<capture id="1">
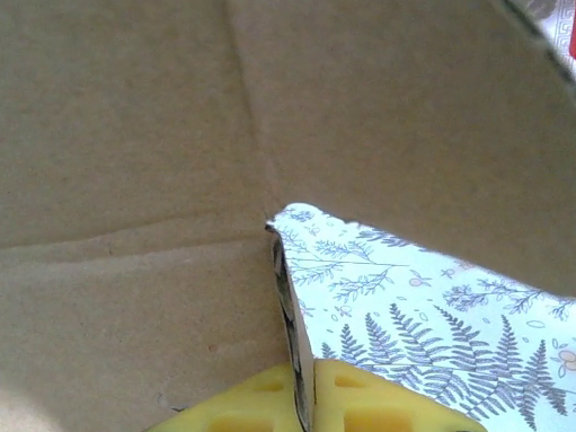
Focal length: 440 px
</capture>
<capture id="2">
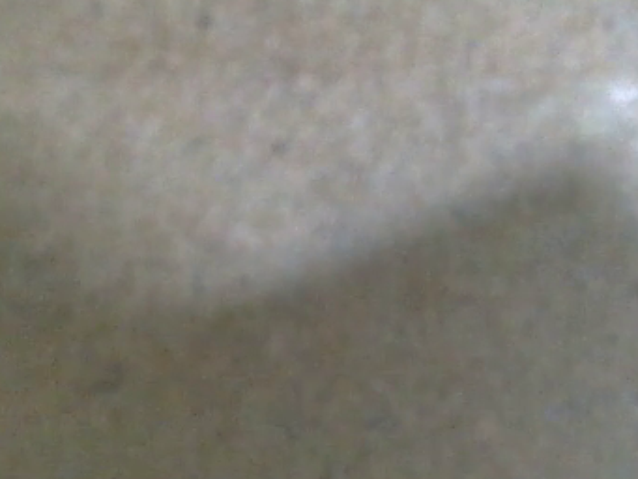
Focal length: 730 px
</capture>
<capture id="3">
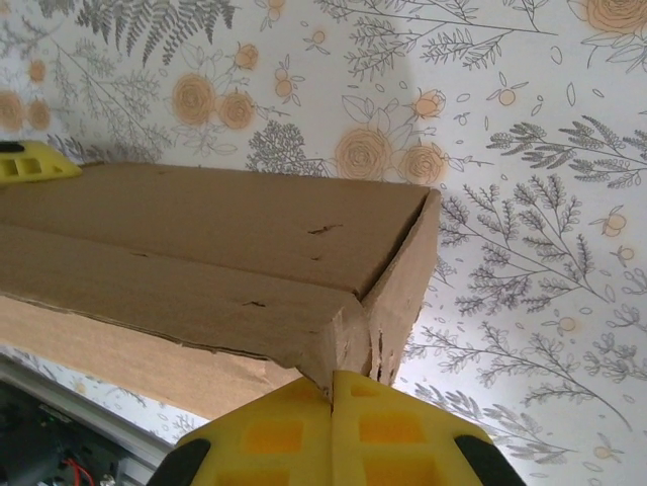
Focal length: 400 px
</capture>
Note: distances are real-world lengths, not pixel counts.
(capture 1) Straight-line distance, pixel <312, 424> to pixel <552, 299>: 28.4 cm.
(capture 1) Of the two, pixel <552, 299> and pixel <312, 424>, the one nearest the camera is pixel <312, 424>.
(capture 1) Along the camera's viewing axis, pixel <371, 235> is 37.9 cm out.
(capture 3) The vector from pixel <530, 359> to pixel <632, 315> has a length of 6.5 cm.
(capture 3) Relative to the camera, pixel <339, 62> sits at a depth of 27.2 cm.
